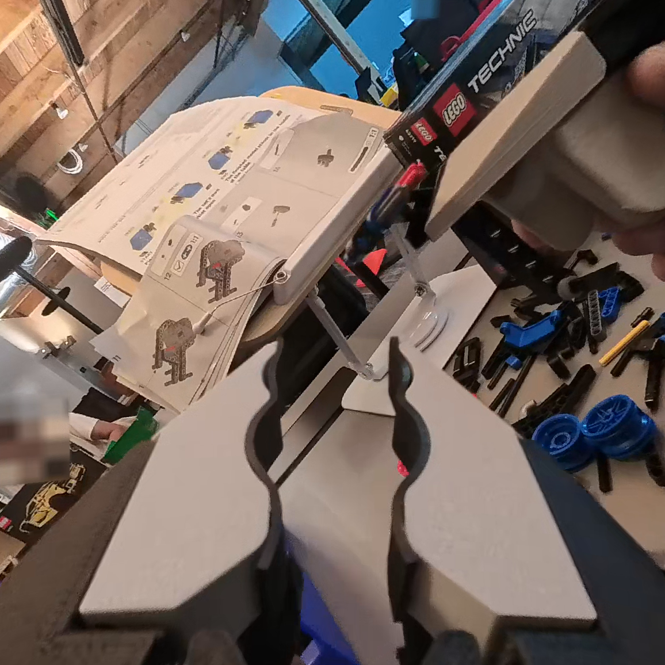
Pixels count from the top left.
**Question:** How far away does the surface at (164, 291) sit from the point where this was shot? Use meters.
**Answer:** 0.460 m.

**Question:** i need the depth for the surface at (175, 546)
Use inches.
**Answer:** 2.7 in.

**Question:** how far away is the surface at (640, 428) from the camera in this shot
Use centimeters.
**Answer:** 23.9 cm.

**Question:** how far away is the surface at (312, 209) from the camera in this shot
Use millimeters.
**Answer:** 483 mm.

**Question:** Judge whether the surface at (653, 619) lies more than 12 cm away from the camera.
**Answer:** No.

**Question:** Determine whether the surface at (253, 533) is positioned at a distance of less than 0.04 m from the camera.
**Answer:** No.

